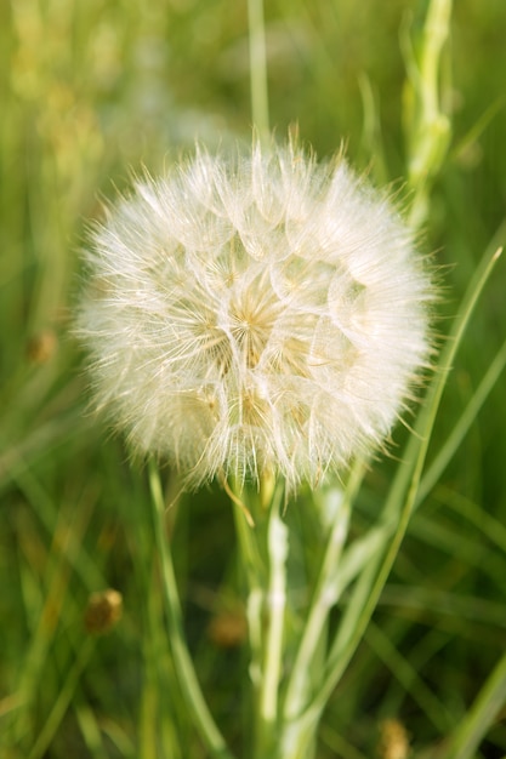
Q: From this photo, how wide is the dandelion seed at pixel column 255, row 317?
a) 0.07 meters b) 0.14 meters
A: a
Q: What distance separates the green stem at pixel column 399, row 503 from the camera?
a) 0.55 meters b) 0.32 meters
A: b
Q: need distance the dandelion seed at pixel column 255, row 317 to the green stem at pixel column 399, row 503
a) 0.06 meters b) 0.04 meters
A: a
